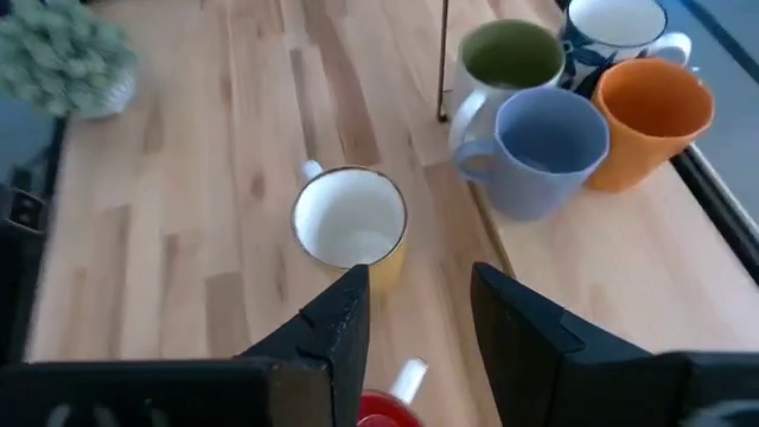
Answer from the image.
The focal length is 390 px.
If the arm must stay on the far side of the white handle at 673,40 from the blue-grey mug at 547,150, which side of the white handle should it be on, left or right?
Right.
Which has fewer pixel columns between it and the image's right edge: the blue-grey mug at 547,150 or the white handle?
The white handle.
